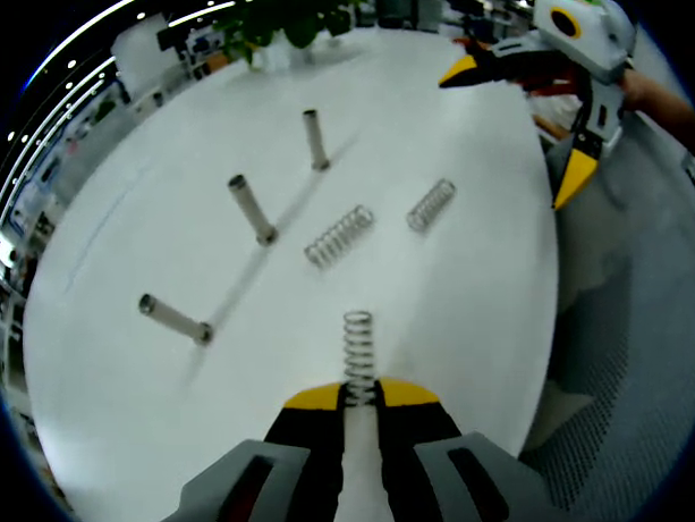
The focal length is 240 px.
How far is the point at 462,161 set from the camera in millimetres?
202

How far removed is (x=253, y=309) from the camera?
14.5 cm

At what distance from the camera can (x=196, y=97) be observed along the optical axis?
0.488m

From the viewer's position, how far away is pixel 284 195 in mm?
195

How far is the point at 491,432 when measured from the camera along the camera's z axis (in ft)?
0.303

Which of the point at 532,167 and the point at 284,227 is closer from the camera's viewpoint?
the point at 284,227

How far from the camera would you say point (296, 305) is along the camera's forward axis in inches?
5.68

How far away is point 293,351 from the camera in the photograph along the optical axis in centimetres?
13.0

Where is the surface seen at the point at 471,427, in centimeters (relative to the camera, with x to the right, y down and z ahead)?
(6.8, 9.1, 9.7)

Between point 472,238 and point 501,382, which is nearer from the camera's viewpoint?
point 501,382

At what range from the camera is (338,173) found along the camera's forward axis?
20.3 centimetres

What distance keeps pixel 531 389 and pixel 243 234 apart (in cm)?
23.3

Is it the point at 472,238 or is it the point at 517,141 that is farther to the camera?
the point at 517,141

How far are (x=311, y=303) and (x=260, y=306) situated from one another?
0.034 meters

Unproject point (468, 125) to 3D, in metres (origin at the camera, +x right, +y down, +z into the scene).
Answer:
(0.150, -0.172, 0.241)

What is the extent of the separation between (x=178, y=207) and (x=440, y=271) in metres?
0.259

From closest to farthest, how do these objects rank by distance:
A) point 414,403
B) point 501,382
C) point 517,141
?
1. point 414,403
2. point 501,382
3. point 517,141

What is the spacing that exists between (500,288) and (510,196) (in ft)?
0.320

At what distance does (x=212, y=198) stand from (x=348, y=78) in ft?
1.089

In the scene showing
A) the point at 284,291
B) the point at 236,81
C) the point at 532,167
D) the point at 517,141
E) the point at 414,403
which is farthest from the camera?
the point at 236,81

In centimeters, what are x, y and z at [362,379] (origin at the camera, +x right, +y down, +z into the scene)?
(0.8, 6.3, 11.8)

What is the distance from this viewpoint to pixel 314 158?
198 millimetres

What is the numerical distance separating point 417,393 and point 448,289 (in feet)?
0.243
